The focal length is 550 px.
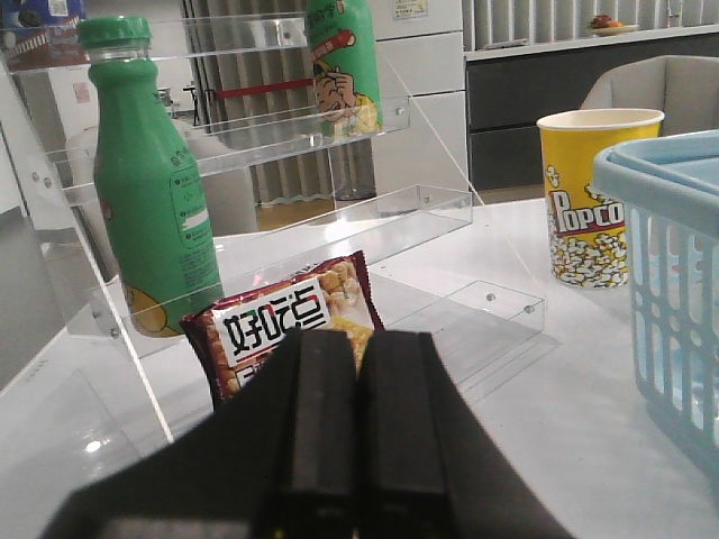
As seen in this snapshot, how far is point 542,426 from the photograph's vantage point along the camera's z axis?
0.405m

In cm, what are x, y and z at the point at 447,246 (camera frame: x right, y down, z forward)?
(12.4, 0.3, 78.0)

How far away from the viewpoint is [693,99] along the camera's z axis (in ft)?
5.096

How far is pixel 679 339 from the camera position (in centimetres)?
34.1

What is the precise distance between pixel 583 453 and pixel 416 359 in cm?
33.0

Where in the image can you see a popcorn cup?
(588,190)

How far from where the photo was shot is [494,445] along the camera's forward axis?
8.2 centimetres

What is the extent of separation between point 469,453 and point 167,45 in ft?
1.614

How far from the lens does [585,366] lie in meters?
0.468

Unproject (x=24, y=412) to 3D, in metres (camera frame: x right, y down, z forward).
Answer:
(-0.301, 0.151, 0.498)

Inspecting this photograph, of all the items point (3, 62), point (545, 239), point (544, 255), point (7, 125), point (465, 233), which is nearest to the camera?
point (3, 62)

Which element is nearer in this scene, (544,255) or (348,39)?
(348,39)

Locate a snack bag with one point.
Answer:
(296,321)

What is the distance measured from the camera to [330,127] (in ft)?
1.696

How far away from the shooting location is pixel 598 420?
40.3 centimetres

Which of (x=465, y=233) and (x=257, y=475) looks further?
(x=465, y=233)

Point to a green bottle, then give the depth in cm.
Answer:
[152,185], 34.8 cm

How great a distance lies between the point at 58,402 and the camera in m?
0.508

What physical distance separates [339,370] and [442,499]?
0.036 metres

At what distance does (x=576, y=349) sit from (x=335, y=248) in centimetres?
23.7
